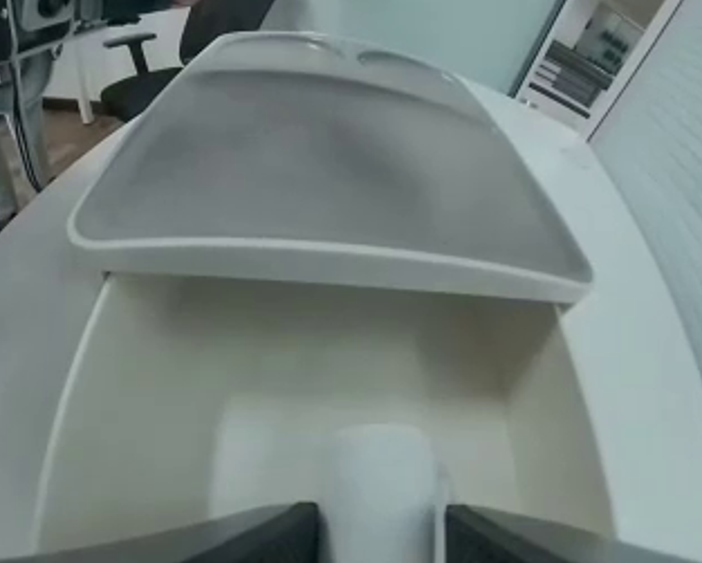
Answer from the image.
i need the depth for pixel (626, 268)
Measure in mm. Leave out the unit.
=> 328
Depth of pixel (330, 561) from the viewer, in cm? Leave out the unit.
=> 8.1
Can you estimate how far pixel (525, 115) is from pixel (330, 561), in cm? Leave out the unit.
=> 69.8
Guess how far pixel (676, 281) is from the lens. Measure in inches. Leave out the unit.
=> 13.1
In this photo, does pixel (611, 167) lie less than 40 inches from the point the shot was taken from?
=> Yes.
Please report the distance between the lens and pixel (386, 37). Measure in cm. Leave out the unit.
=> 139.9
